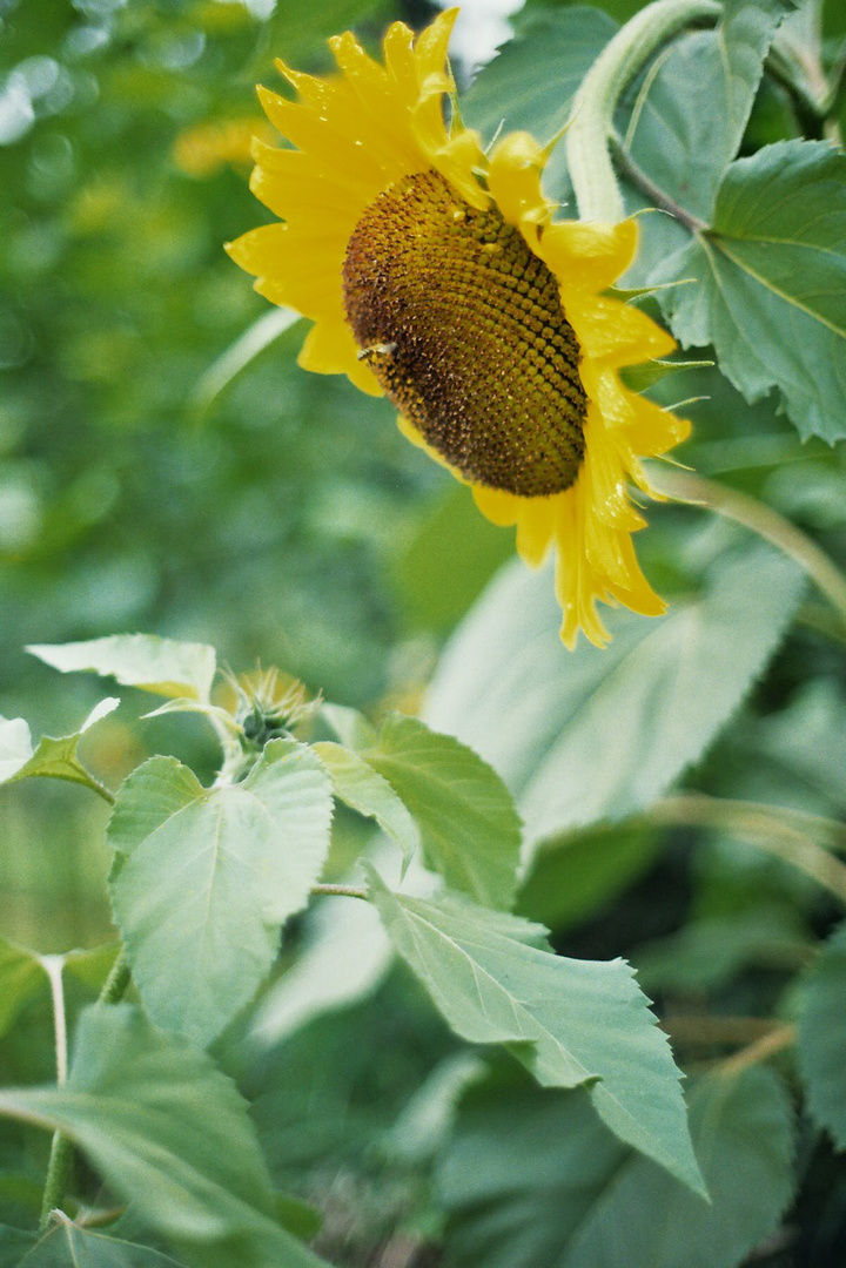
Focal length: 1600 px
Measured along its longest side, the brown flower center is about 9cm.
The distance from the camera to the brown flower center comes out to 44cm.
